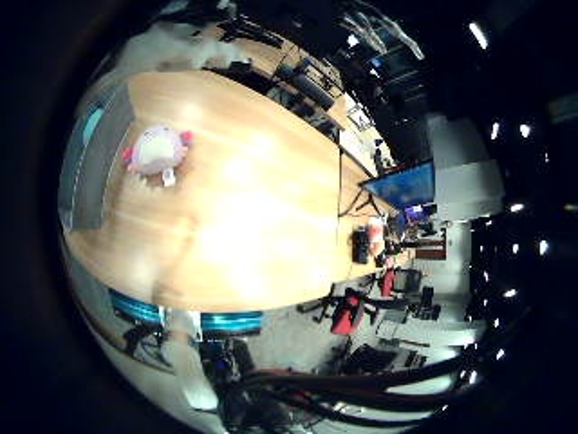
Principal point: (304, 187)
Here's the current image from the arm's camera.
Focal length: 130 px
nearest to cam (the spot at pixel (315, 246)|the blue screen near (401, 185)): the spot at pixel (315, 246)
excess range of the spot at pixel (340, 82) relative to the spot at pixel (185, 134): 54.5 cm
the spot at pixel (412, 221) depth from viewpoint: 122.1 cm
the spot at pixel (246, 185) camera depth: 37.6 cm
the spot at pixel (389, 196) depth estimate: 82.8 cm
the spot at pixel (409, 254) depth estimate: 190.8 cm
